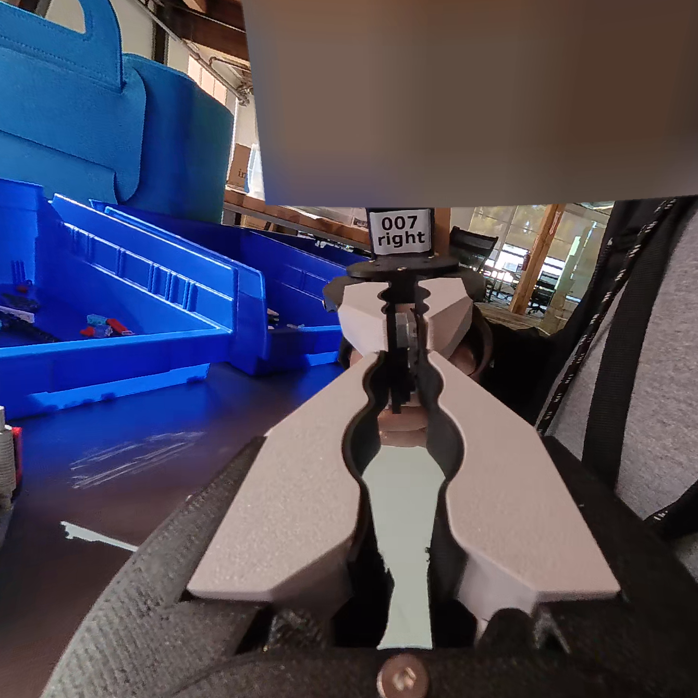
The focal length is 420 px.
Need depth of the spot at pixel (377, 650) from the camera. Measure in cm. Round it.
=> 5 centimeters.
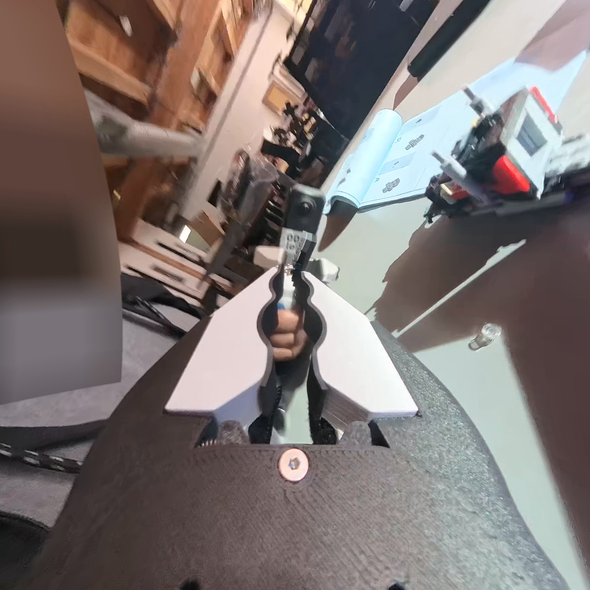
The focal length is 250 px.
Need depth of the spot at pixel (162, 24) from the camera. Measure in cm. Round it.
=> 416 centimeters.
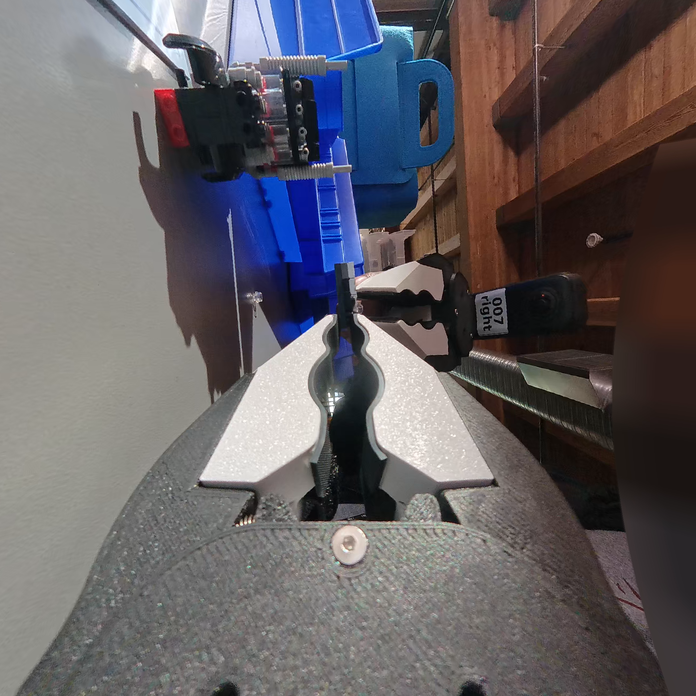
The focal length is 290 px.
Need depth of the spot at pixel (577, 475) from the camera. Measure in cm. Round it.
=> 303 centimeters.
